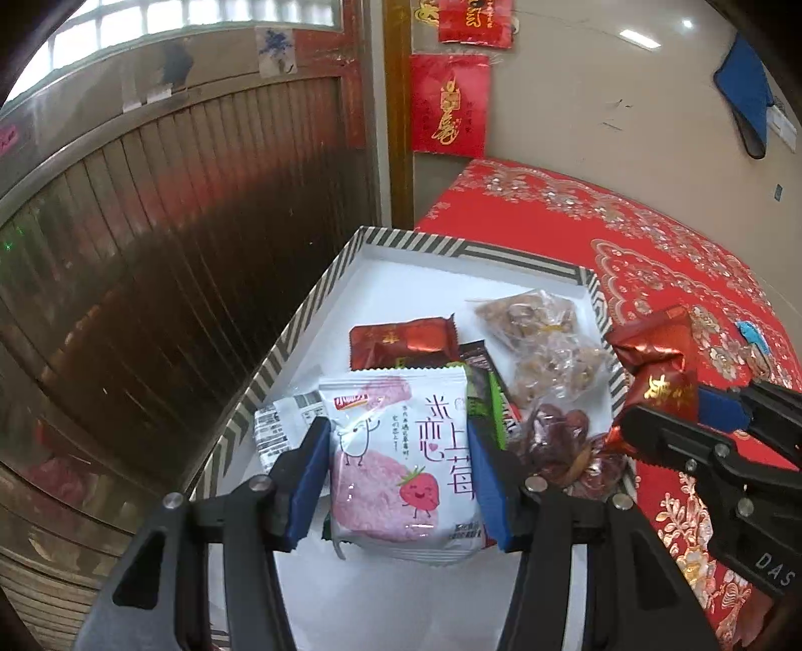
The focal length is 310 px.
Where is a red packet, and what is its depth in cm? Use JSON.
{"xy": [401, 346], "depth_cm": 19.4}
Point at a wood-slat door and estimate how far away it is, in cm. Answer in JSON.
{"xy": [176, 250], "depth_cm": 26.8}
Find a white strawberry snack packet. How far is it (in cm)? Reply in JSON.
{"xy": [406, 465], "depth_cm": 10.1}
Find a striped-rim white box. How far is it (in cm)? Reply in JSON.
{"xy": [311, 300], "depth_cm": 21.4}
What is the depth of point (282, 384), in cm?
19.4
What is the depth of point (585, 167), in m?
0.52
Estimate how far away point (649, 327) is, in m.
0.10
